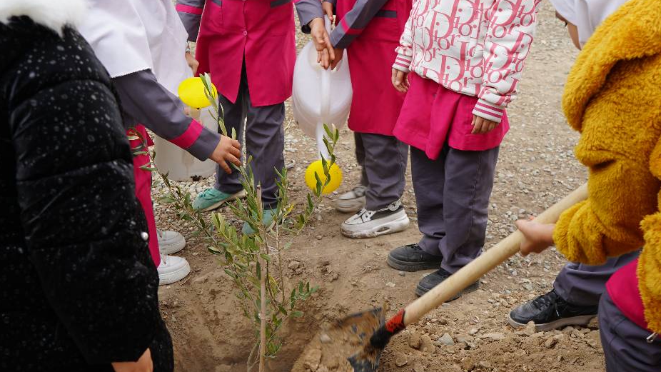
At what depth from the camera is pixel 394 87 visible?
136 inches

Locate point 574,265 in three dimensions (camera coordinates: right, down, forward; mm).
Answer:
(920, 298, 2982)

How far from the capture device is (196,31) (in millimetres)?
3786

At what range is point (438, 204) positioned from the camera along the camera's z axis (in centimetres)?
336

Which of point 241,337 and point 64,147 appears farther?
point 241,337

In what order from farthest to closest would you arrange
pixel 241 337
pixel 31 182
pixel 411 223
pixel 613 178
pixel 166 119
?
pixel 411 223
pixel 241 337
pixel 166 119
pixel 613 178
pixel 31 182

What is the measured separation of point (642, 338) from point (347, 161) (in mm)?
2835

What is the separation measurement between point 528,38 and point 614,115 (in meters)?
1.30

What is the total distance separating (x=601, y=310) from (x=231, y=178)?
2.40m

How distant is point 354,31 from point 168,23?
832 mm

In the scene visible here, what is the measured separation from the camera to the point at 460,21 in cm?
293

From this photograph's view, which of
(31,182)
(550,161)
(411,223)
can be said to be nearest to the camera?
(31,182)

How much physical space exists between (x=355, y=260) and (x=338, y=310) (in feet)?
1.08

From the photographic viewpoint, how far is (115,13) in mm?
2405

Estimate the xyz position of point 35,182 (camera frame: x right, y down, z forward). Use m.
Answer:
(-0.51, -0.01, 1.34)

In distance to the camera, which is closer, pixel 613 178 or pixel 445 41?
pixel 613 178

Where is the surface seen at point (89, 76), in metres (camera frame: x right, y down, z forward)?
(-0.44, -0.20, 1.42)

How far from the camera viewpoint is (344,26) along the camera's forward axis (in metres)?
3.47

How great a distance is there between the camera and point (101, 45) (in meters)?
2.38

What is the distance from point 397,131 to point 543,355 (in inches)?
41.8

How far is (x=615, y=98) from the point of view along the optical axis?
5.16 feet

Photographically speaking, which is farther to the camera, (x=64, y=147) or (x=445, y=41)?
(x=445, y=41)

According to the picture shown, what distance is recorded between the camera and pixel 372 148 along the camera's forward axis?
3.71 metres
